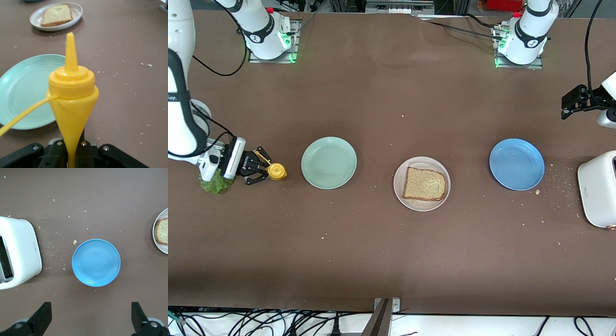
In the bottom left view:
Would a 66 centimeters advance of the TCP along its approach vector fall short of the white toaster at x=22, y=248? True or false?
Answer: false
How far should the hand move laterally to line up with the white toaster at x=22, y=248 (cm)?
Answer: 23.9 left
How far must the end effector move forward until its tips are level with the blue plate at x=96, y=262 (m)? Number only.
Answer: 0.406
